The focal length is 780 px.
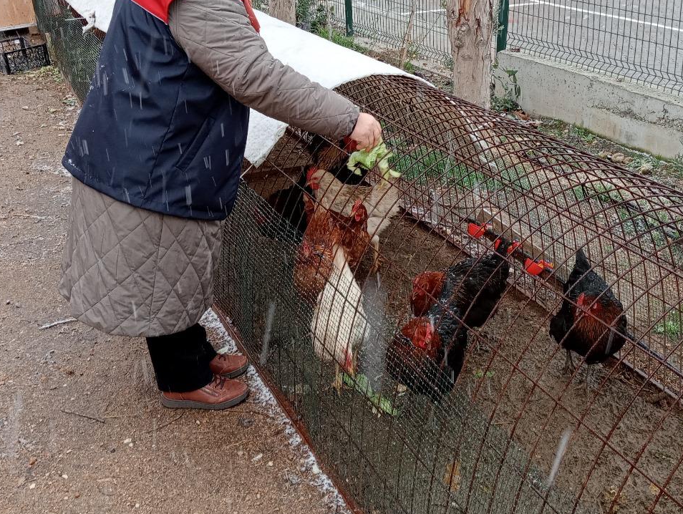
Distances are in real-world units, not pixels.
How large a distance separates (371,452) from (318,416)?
34 centimetres

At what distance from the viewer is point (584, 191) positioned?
210cm

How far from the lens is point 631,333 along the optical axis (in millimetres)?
2704

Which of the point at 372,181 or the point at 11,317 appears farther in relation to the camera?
the point at 11,317

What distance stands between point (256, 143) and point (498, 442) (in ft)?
4.71

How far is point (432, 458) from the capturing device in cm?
263

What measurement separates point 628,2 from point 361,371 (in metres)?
4.33

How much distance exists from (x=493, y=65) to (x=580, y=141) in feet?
3.49

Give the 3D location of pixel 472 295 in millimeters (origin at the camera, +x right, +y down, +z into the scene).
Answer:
(471, 136, 2784)

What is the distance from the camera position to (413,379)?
2.46m

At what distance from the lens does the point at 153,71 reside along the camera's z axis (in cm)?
230

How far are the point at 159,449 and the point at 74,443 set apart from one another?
0.34 metres

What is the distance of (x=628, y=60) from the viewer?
6.11m

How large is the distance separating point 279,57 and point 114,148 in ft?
3.27

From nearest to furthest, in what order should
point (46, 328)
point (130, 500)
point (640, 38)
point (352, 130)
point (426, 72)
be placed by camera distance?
point (352, 130), point (130, 500), point (46, 328), point (640, 38), point (426, 72)

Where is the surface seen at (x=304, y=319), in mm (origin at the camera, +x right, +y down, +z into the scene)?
(-129, 220, 2784)

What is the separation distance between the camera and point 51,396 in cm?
330

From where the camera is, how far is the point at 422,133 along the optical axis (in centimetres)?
266

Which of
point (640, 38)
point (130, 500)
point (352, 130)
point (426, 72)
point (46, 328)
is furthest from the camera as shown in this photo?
point (426, 72)

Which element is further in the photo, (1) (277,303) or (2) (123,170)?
(1) (277,303)

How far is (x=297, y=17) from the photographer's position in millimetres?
8726

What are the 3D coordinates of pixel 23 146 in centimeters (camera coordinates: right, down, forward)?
(-256, -90, 631)

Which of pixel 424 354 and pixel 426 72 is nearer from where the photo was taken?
pixel 424 354
